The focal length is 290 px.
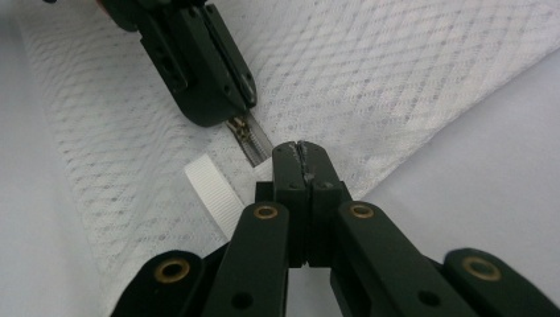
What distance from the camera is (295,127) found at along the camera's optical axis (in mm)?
124

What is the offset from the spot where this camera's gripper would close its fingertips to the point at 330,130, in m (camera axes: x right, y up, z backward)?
(0.013, 0.018, -0.008)

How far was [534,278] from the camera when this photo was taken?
0.301 ft

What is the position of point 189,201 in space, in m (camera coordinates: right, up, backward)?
(-0.036, -0.017, -0.115)

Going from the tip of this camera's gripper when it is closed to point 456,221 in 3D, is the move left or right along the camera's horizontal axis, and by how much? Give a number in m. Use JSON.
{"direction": "right", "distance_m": 0.054}

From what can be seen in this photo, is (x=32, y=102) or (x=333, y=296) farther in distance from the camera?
(x=32, y=102)

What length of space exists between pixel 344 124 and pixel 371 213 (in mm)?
61

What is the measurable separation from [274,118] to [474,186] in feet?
0.272

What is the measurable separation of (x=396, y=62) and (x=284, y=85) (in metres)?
0.052

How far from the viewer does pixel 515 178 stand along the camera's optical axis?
10.5 centimetres

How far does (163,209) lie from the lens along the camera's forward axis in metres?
0.116

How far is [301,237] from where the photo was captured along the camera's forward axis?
75mm

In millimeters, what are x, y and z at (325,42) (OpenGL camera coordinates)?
(23, 57, -141)

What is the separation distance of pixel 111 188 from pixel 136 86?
54mm

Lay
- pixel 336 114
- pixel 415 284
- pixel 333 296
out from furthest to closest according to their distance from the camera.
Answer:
pixel 336 114 → pixel 333 296 → pixel 415 284

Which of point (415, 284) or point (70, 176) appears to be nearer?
point (415, 284)

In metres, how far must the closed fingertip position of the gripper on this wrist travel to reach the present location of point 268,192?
0.028

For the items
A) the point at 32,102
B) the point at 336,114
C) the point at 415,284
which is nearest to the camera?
the point at 415,284

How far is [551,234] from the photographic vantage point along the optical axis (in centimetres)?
9.6

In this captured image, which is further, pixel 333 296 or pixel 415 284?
pixel 333 296

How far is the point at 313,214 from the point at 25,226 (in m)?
0.131

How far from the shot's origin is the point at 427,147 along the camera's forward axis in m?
0.114

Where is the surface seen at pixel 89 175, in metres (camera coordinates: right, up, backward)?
(-0.086, -0.008, -0.130)

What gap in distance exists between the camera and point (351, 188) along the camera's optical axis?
0.354 ft

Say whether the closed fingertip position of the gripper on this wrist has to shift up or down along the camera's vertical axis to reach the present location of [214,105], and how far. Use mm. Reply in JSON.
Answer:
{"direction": "up", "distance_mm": 26}

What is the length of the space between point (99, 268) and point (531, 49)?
0.663 feet

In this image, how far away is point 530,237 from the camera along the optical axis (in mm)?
97
